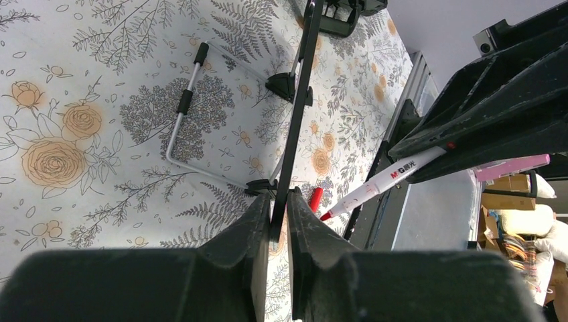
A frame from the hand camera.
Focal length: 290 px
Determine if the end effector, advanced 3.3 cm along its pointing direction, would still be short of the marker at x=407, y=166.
No
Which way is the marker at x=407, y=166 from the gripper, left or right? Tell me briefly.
Right, judging by the image.
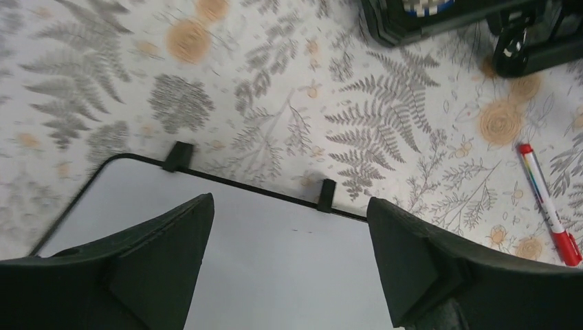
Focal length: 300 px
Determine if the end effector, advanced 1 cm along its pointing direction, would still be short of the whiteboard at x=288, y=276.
Yes
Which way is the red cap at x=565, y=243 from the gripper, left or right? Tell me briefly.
Right, judging by the image.
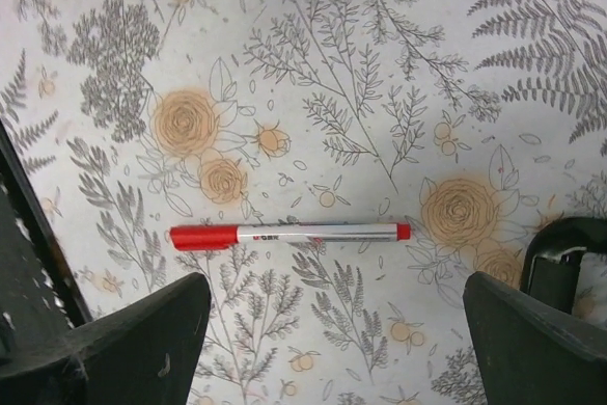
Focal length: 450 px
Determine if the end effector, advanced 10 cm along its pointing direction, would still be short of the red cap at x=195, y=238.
No
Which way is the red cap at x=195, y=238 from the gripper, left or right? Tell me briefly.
Left, judging by the image.
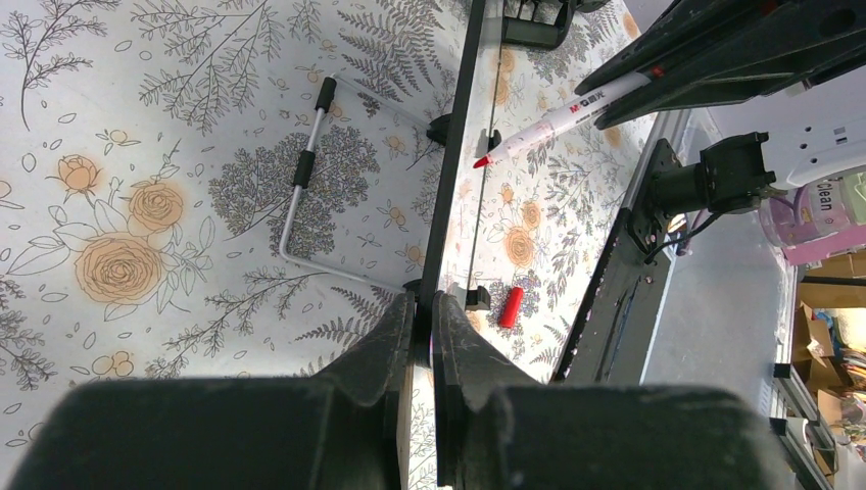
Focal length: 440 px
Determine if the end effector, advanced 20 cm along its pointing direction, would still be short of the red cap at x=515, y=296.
No
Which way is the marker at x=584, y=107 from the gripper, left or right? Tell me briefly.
Right, judging by the image.
